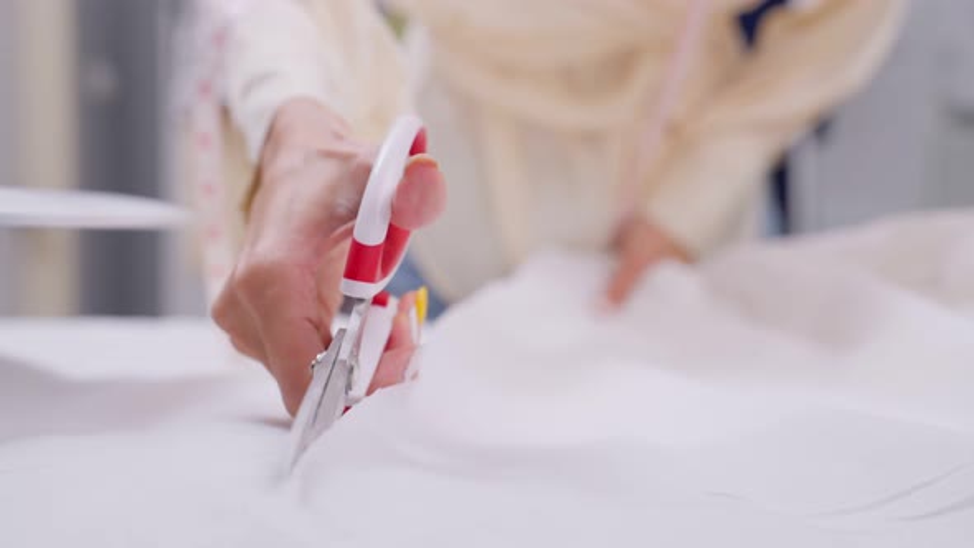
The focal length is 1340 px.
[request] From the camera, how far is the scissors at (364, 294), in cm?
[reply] 43.9 cm
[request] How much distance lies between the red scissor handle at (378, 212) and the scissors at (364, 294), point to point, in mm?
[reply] 28 mm
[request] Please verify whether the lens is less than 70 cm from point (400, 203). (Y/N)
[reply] Y
